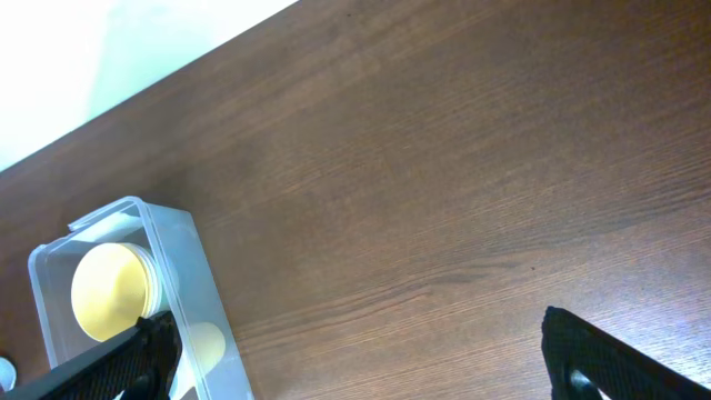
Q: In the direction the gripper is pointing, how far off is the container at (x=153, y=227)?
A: 288 mm
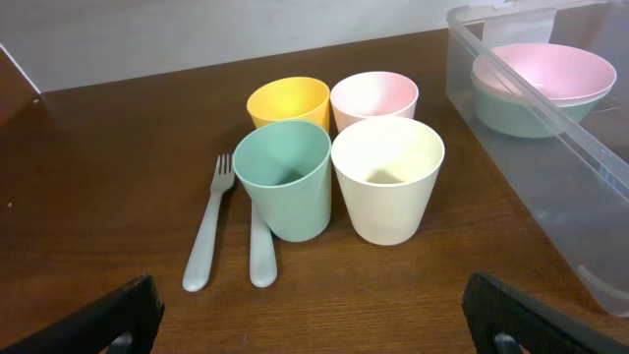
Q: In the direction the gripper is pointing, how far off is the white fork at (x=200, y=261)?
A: 142 mm
